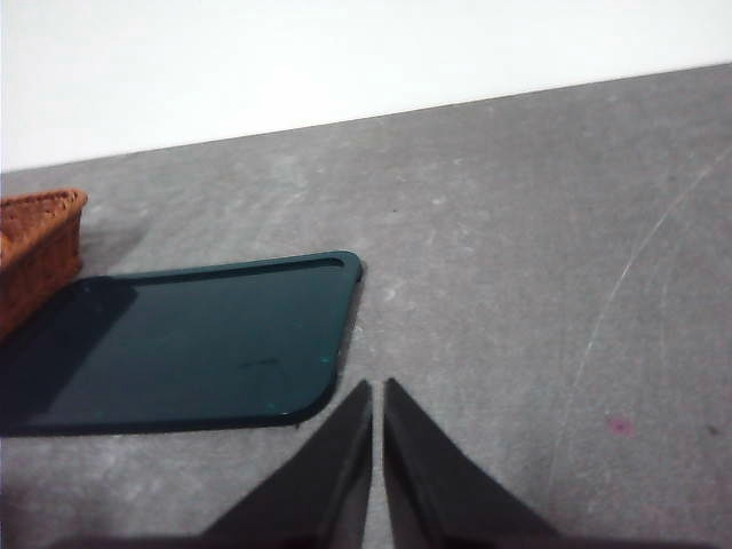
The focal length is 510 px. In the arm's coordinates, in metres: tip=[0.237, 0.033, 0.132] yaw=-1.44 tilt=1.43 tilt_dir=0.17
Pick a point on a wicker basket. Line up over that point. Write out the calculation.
Wicker basket: pixel (26, 271)
Where the gripper would land: below the image
Gap right in the image ~ -0.300 m
Gap up in the image ~ 0.267 m
Image right, in the arm's axes = (cos(yaw), sin(yaw)) = (cos(-1.44), sin(-1.44)) = (0.130, -0.991)
Image up, in the arm's axes = (-sin(yaw), cos(yaw)) = (0.991, 0.130)
Move = gap right * image right + gap up * image up = -0.300 * (0.130, -0.991) + 0.267 * (0.991, 0.130) = (0.226, 0.332) m
Goal = tip + move = (0.237, 0.033) + (0.226, 0.332) = (0.463, 0.365) m
Distance to move = sqrt(0.226**2 + 0.332**2) = 0.402 m
Lined up already (within 0.02 m)? 0.402 >= 0.02, so no
